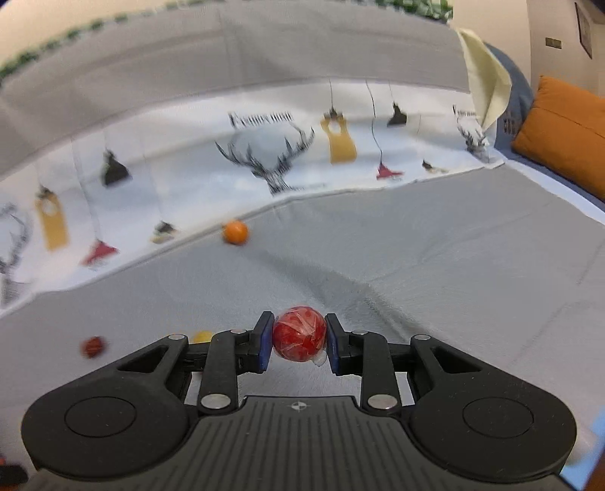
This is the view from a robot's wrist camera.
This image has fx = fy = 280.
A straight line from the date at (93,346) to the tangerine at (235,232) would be 0.252 m long.
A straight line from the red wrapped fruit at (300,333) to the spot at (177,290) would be 0.269 m long.
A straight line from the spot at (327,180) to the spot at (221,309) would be 0.358 m long.
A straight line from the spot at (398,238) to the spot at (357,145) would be 0.276 m long.
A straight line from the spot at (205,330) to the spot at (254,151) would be 0.350 m long.
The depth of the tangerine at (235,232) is 0.403 m.
